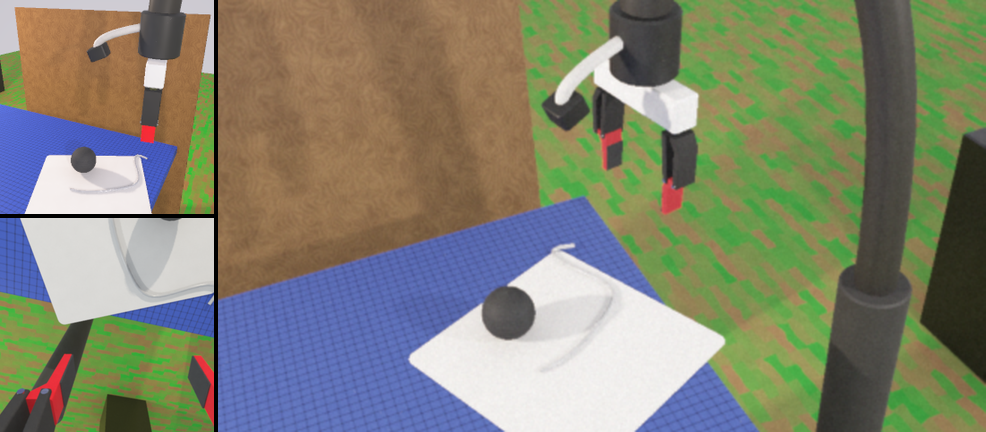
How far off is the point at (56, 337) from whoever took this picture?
Approximately 4.4 feet.
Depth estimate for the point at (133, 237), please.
Around 0.9 feet.
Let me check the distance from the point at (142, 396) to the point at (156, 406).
roughly 0.6 feet
